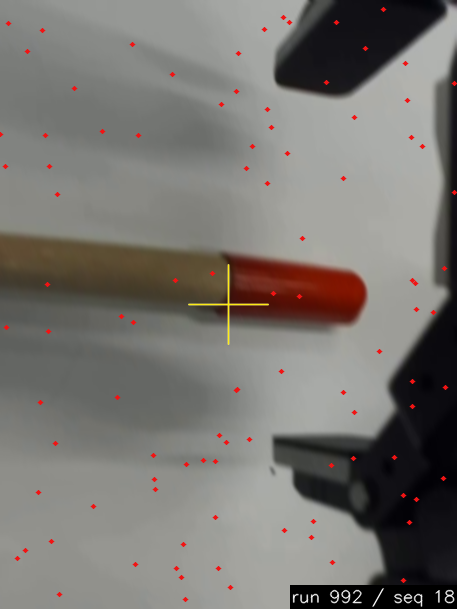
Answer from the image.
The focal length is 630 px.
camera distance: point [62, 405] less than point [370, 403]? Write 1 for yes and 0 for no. 1
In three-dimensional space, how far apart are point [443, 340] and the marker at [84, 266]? 9.5 centimetres
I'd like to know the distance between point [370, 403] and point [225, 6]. 12.9 centimetres
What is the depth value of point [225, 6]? 19.7 centimetres
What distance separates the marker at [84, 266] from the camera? 15.7 centimetres
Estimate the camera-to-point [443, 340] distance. 8.8 centimetres
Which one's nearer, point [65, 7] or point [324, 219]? Point [65, 7]
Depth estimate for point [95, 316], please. 16.8 centimetres
